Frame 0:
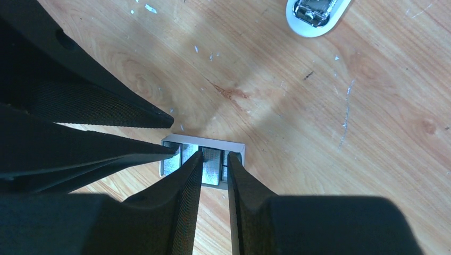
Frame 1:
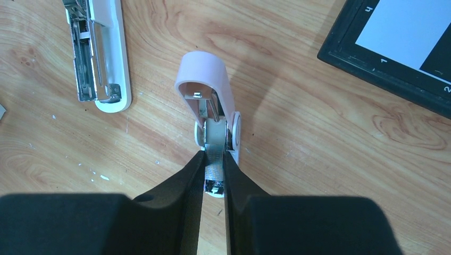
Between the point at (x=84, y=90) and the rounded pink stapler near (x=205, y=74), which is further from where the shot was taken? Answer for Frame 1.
point at (x=84, y=90)
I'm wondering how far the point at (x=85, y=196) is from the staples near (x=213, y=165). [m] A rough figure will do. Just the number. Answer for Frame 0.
0.12
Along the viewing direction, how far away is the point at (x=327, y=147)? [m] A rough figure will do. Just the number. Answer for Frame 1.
0.16
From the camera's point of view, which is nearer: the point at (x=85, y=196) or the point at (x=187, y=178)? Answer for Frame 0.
point at (x=85, y=196)
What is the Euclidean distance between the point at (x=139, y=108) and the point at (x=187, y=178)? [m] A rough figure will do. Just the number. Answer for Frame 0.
0.05
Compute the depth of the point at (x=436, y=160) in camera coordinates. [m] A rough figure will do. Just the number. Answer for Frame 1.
0.15
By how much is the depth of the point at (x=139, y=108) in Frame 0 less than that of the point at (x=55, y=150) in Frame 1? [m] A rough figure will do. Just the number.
0.08
